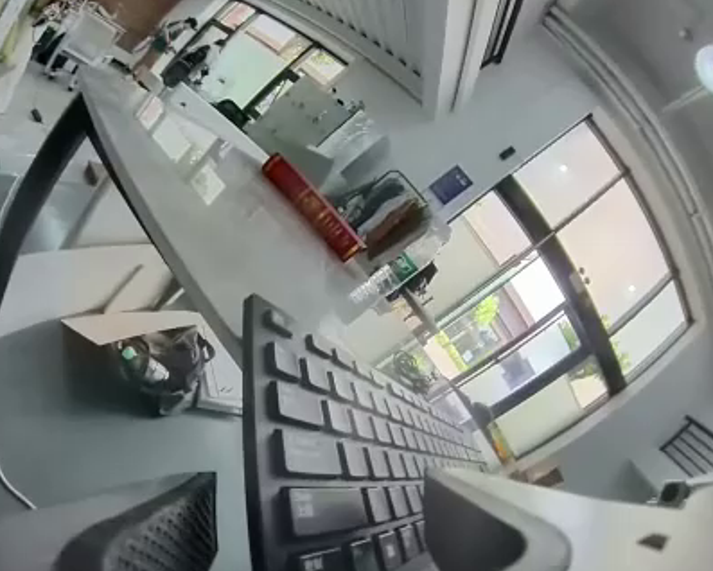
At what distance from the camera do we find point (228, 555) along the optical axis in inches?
19.33

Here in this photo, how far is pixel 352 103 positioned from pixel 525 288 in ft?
10.049

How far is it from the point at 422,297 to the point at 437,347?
0.790 m

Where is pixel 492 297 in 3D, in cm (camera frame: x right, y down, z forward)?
(176.8, 10.7, 340.2)

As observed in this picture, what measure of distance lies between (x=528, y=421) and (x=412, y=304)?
2488 mm

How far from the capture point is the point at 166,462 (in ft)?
1.825

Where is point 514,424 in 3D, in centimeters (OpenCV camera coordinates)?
(232.7, 187.9, 331.5)

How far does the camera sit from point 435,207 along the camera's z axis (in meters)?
3.200

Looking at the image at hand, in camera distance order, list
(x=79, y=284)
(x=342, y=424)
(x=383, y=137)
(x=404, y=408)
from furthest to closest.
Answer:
1. (x=383, y=137)
2. (x=79, y=284)
3. (x=404, y=408)
4. (x=342, y=424)

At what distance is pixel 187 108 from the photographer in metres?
0.452

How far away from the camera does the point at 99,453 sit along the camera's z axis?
418mm

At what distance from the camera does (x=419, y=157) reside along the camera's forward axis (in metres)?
3.213

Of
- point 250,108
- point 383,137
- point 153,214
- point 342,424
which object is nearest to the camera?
point 342,424

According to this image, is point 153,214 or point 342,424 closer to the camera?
point 342,424

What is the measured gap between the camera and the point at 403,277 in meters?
0.688

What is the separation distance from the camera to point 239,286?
0.161 metres

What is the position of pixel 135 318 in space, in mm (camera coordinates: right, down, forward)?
(-744, 84, 740)

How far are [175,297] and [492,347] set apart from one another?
3624 mm

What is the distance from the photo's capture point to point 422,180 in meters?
3.210

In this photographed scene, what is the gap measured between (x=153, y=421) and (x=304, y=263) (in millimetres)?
751

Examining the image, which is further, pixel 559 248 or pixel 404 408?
pixel 559 248

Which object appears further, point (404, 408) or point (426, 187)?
point (426, 187)

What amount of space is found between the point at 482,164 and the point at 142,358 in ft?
12.079
